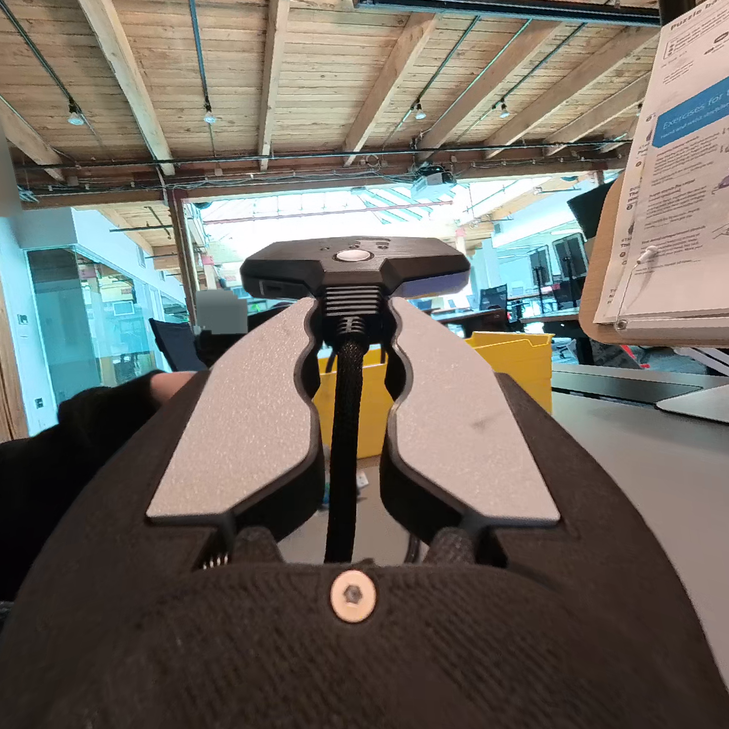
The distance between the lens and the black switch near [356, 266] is 0.150 m.
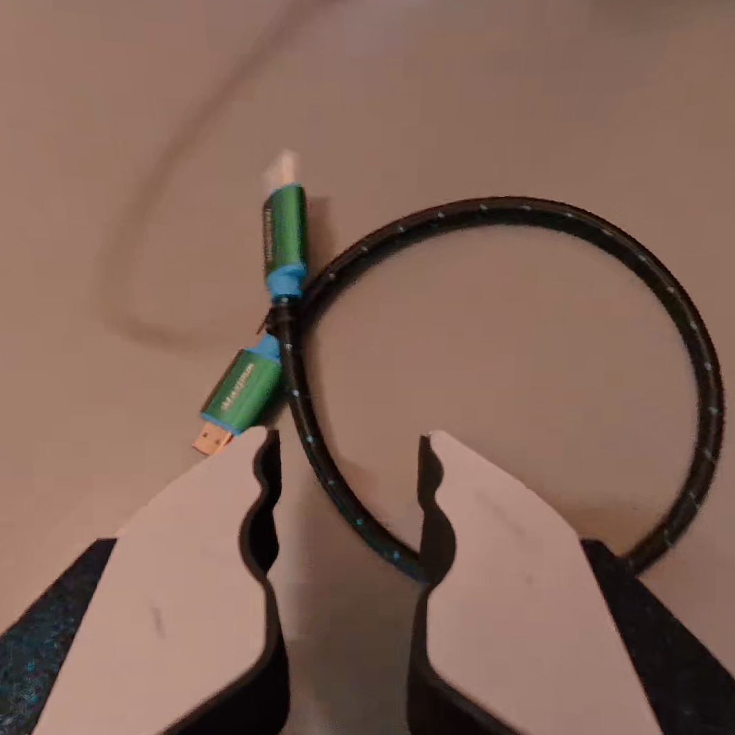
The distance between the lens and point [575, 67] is 0.226 m.
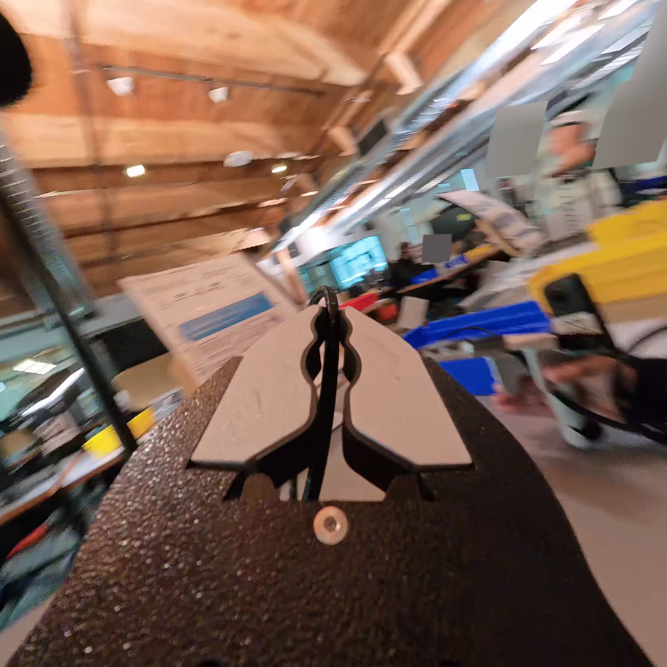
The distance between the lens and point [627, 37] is 3.776 m.
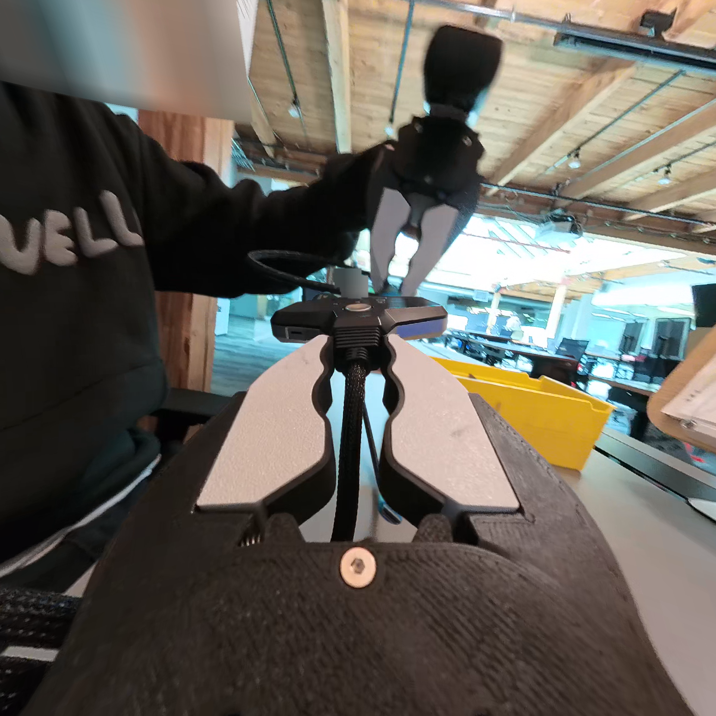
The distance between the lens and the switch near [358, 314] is 0.154 m.
